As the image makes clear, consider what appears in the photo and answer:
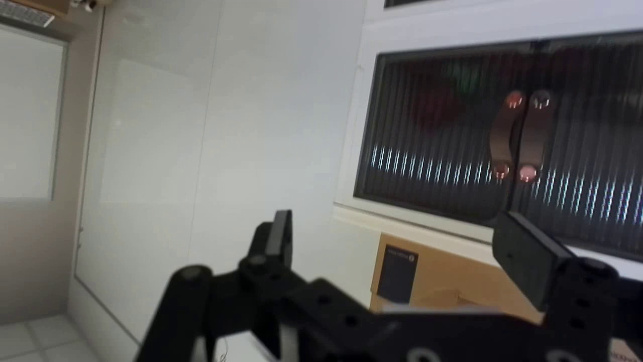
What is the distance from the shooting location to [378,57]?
0.50 meters

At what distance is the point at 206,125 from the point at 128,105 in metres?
0.68

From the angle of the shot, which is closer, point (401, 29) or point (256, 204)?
point (401, 29)

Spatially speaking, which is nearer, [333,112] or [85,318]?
[333,112]

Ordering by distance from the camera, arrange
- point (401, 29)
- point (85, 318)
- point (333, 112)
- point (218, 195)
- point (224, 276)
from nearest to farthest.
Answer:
1. point (224, 276)
2. point (401, 29)
3. point (333, 112)
4. point (218, 195)
5. point (85, 318)

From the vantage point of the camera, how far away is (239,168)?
1194 mm

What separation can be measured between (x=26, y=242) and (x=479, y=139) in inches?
95.10

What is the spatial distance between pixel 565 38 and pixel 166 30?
1557mm

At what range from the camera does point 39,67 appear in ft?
6.18

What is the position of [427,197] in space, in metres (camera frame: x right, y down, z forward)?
(0.129, 0.019, 0.450)

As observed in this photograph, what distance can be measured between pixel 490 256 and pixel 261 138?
84.1 centimetres

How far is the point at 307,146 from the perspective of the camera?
1.01 m

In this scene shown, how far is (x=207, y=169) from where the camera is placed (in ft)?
4.30

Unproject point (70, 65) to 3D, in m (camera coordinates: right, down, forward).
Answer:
(-1.343, -0.621, 1.970)

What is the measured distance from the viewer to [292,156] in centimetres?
104.7

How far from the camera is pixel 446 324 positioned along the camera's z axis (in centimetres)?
9.2

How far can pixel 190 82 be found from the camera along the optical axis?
1.41 m

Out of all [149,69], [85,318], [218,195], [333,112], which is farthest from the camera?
[85,318]

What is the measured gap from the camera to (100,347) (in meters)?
1.91

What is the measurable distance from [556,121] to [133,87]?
5.914 feet

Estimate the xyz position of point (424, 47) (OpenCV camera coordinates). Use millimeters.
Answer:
(128, -169, 462)

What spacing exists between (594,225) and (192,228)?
1263mm
